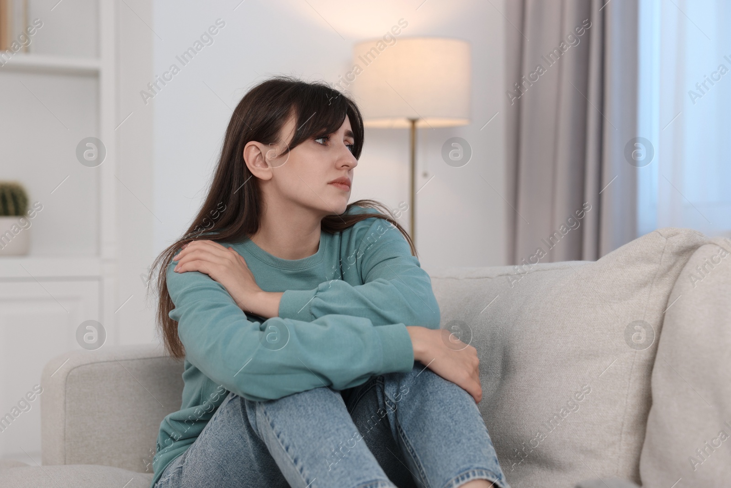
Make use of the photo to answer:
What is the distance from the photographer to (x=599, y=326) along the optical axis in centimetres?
91

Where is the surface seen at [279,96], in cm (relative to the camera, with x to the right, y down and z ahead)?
(-16, -27, 117)

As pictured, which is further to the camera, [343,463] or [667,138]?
[667,138]

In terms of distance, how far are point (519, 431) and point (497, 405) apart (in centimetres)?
6

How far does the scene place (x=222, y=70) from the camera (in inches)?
91.0

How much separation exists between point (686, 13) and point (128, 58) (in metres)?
1.78

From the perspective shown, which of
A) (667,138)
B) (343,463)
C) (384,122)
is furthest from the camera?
(384,122)

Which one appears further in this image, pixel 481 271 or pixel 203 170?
pixel 203 170

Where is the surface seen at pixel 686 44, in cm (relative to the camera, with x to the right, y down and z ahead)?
(97, -60, 193)

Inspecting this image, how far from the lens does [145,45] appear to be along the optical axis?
2.18 m

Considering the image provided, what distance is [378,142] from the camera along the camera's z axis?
2637 millimetres

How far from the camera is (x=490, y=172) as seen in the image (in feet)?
9.18

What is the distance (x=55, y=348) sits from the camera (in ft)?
6.71

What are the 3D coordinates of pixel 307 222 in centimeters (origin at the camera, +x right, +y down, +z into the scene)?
(-11, -4, 123)

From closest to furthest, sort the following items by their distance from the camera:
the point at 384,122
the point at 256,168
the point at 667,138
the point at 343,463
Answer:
the point at 343,463
the point at 256,168
the point at 667,138
the point at 384,122

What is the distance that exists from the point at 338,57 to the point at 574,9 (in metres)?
0.89

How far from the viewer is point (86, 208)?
2266 mm

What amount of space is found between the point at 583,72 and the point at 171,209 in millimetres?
1541

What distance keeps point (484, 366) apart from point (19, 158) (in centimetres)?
185

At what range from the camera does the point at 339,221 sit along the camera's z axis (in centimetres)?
130

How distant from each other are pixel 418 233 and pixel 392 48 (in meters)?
0.83

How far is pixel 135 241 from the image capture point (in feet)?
7.00

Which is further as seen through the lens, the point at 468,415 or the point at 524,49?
the point at 524,49
